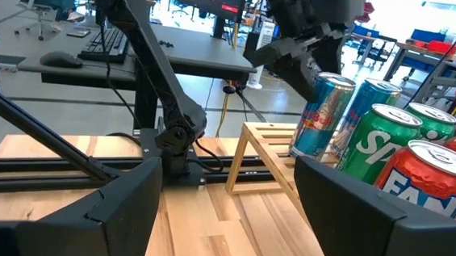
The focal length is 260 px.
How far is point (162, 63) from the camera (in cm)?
46.4
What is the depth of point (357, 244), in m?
0.069
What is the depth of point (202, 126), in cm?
51.0
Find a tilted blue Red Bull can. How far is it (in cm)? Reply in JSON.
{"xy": [321, 115], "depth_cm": 36.5}
